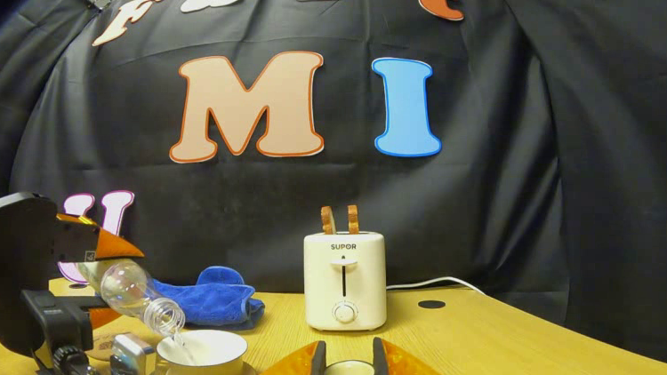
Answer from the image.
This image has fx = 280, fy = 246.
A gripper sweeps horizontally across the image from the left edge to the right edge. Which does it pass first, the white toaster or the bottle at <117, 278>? the bottle
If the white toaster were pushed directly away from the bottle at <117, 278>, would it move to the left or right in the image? right
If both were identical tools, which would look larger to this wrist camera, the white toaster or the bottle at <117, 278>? the bottle
